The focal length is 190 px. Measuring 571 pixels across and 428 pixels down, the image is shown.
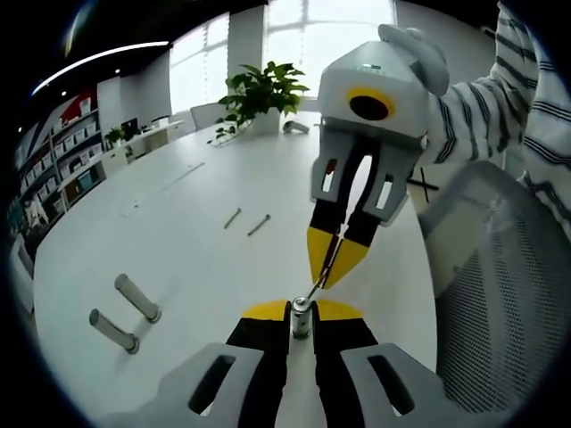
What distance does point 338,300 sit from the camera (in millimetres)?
184

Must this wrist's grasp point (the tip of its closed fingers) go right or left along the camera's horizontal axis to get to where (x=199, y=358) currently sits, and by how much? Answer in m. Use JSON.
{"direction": "left", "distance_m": 0.038}

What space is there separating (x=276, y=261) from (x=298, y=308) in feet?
0.363

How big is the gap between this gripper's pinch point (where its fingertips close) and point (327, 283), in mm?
33

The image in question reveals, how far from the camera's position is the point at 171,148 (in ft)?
2.438

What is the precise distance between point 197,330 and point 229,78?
0.926m

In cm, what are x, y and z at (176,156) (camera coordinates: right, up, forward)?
(-48.5, 24.6, 60.8)

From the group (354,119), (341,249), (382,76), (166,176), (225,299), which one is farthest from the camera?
(166,176)

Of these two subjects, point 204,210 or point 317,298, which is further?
point 204,210

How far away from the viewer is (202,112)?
1.275 m

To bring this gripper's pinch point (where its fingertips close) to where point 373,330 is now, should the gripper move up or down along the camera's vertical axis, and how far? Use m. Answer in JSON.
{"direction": "down", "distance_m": 0.052}

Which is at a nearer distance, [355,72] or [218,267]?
[355,72]

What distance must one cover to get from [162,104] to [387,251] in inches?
190.26

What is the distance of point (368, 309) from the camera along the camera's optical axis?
17.2 cm

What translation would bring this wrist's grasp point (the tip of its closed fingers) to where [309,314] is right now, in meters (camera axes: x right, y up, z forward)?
(0.004, -0.011, 0.009)

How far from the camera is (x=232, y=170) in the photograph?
45.4 cm

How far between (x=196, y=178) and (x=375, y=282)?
44.8 cm

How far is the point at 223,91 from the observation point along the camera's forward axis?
241.6 cm

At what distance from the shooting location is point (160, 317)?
147 mm

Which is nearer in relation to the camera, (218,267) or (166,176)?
(218,267)

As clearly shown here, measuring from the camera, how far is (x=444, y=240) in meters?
0.253

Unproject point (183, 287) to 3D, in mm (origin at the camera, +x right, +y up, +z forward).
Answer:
(-137, -83, 185)

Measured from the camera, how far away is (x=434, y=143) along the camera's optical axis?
5.68 inches

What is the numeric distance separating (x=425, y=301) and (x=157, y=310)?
0.309 m

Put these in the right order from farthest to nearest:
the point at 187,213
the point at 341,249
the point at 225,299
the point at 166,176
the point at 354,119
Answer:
the point at 166,176 → the point at 187,213 → the point at 225,299 → the point at 341,249 → the point at 354,119

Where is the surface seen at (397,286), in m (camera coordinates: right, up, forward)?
(0.117, -0.081, 0.192)

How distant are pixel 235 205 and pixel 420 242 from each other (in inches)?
12.49
